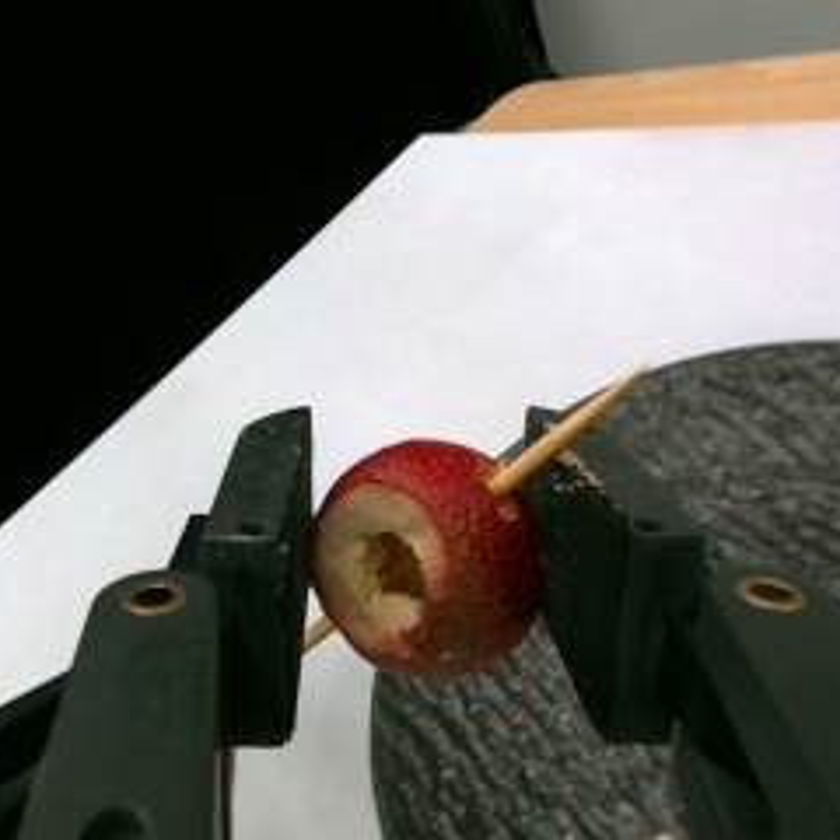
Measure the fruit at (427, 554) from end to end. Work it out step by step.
Actual size ≈ 2.8 cm
Edge pixels: (427, 439), (427, 677)
Size in the image = 677 − 439 = 238 px
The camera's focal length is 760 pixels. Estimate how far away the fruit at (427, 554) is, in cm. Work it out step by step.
Depth = focal length × actual size ÷ size in the image = 760 × 2.8 ÷ 238 = 8.9 cm
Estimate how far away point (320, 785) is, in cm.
24.3
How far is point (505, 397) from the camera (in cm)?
32.5
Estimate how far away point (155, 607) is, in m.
0.07
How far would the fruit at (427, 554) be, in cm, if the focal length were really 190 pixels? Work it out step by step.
Depth = focal length × actual size ÷ size in the image = 190 × 2.8 ÷ 238 = 2.2 cm
